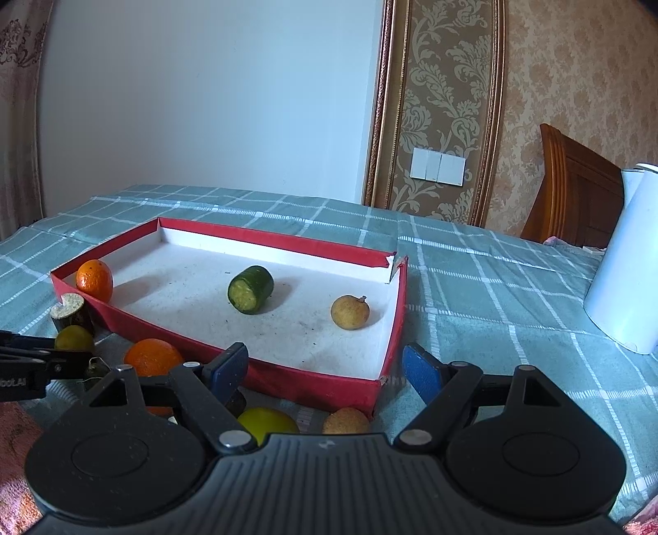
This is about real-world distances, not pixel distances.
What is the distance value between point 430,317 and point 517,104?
0.948 meters

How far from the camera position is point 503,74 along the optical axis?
681mm

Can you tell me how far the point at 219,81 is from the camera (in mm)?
729

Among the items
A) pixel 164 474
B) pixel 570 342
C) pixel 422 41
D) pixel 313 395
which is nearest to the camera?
pixel 164 474

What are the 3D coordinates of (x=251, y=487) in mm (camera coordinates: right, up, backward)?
(-13, -36, -42)

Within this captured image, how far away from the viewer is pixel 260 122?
798 mm

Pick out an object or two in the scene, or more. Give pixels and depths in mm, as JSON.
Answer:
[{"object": "yellow fruit", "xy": [267, 424], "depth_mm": 130}]

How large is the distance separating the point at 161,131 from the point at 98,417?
0.981 metres

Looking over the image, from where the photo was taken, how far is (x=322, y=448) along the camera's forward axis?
53 mm

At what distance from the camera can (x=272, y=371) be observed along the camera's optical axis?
164 mm

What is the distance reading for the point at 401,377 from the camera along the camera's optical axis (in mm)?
204

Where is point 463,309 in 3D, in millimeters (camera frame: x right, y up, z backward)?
(142, -36, -297)

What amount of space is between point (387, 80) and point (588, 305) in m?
0.697

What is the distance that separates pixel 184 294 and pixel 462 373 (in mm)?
253

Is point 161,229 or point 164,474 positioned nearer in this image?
point 164,474

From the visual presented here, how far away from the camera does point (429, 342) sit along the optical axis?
244 millimetres

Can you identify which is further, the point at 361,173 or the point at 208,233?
the point at 361,173

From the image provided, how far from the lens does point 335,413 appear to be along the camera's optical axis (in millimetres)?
151
